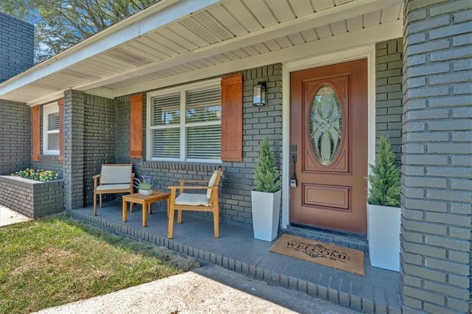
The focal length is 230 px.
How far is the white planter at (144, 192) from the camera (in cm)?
359.0
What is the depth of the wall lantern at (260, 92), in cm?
312.3
